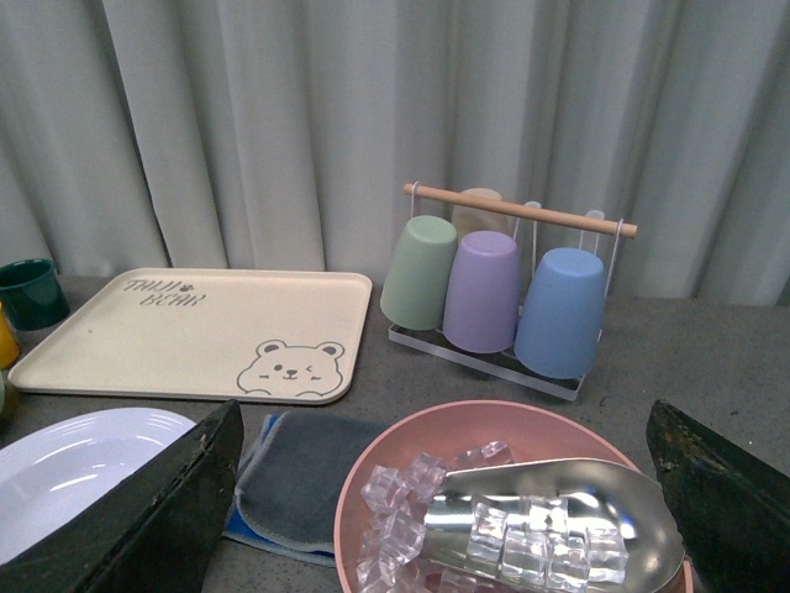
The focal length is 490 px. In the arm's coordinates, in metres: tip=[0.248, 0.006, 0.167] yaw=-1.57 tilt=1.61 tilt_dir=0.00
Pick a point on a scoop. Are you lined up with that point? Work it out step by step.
Scoop: pixel (519, 520)
Where the gripper would land, going straight down: below the picture
Error right in the picture ≈ 0.062 m
Error up in the picture ≈ 0.125 m
Picture right, in the arm's axes = (cos(yaw), sin(yaw)) = (cos(-1.57), sin(-1.57)) = (0.001, -1.000)
Picture up, in the arm's axes = (-sin(yaw), cos(yaw)) = (1.000, 0.001)
Move = error right * picture right + error up * picture up = 0.062 * (0.001, -1.000) + 0.125 * (1.000, 0.001) = (0.125, -0.062) m
Target = tip + move = (0.248, 0.006) + (0.125, -0.062) = (0.373, -0.056) m
Length of the move = sqrt(0.125^2 + (-0.062)^2) = 0.140 m
Lined up (within 0.02 m)? 0.140 >= 0.02, so no
